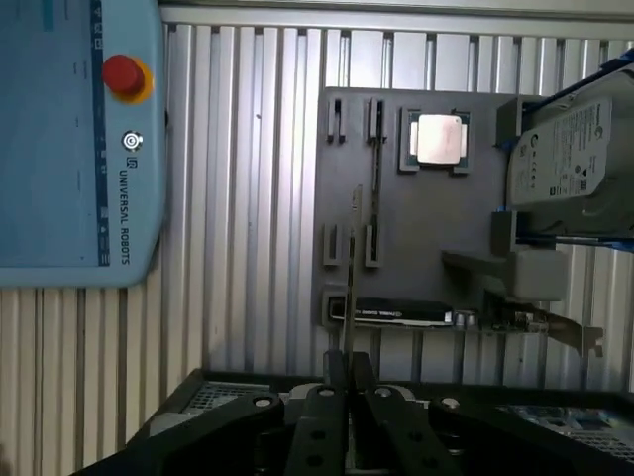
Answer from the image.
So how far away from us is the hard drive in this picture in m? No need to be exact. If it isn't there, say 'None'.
0.27m
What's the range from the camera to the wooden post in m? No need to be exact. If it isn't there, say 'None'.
None
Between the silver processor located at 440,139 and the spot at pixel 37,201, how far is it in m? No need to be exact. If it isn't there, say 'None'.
0.35m
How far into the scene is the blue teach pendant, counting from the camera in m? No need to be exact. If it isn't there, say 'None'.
0.33m
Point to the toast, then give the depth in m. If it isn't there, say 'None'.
None
